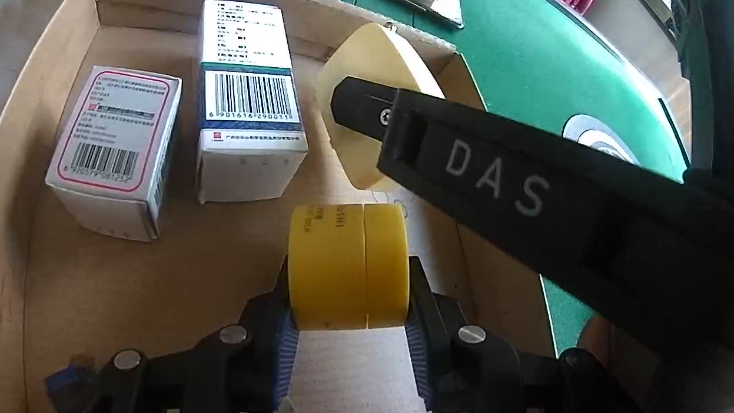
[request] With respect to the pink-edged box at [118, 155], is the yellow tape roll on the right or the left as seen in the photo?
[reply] right
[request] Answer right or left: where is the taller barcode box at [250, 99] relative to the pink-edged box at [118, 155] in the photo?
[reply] right
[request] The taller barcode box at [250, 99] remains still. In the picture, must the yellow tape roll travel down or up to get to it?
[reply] up
